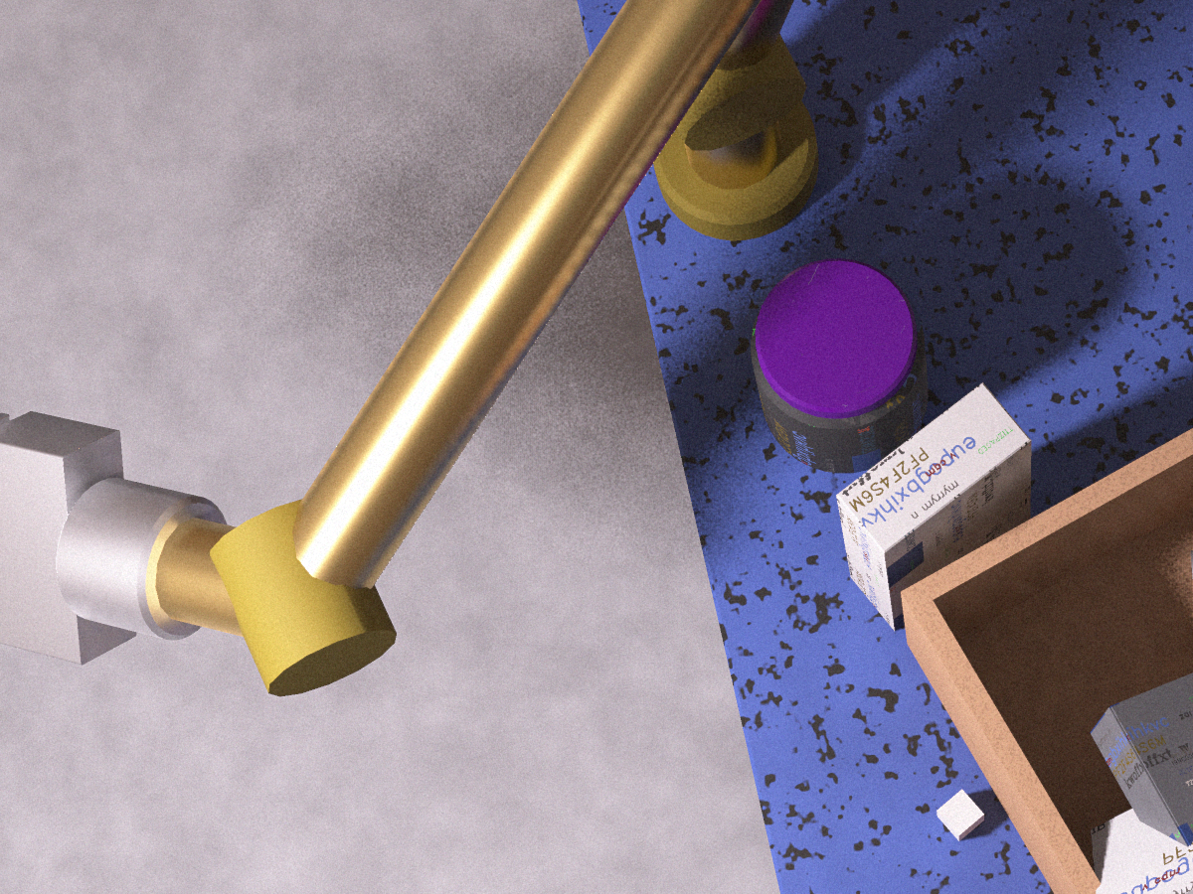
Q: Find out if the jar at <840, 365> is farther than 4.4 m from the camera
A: no
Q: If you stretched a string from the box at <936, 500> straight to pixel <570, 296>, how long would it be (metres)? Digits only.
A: 1.04
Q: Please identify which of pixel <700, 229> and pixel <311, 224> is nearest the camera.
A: pixel <700, 229>
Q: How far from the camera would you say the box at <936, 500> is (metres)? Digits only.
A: 1.90
